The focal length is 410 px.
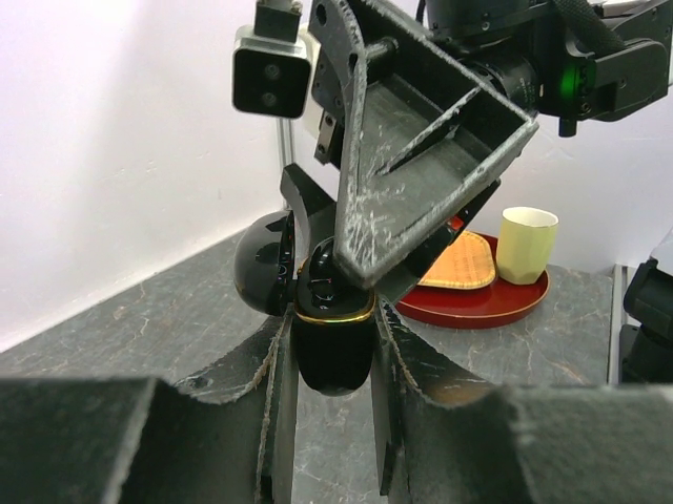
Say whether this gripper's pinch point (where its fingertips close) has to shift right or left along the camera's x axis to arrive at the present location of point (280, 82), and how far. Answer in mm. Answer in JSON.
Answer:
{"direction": "left", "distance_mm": 33}

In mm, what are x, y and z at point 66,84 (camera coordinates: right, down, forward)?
(-396, -244, 586)

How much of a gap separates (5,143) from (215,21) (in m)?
0.422

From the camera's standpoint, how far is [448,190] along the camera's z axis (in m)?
0.129

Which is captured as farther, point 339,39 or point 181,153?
point 181,153

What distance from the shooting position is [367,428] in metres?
0.436

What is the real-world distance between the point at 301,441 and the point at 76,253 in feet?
1.583

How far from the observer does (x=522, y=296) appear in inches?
25.36

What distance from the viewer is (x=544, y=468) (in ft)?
0.102

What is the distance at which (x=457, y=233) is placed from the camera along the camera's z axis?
0.200 meters

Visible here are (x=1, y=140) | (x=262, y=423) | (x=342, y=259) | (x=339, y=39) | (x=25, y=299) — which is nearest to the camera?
(x=262, y=423)

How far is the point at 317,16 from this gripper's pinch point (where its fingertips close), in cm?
11.6

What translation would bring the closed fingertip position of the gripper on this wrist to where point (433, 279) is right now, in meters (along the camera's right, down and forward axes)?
(0.147, 0.023, 0.510)

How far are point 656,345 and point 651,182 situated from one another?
1.146 feet

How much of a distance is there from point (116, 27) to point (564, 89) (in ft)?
2.180

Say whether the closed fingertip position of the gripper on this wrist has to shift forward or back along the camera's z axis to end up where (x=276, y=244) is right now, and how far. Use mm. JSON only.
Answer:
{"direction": "back", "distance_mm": 41}

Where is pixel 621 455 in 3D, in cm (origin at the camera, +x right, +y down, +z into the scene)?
(2.1, 1.5, 3.1)

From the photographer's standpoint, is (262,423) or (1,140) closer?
(262,423)

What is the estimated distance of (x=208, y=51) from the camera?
0.771 m

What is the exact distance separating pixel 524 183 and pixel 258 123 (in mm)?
574

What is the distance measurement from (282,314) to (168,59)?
74.2 centimetres

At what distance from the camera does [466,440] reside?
48mm

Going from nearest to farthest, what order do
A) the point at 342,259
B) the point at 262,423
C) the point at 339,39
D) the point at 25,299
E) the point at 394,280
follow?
the point at 262,423 → the point at 342,259 → the point at 339,39 → the point at 394,280 → the point at 25,299

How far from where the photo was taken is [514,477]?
3.7 centimetres

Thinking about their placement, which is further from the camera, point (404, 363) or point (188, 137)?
point (188, 137)

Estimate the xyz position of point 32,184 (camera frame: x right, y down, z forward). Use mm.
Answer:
(-439, -99, 576)

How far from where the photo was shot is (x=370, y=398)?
473mm
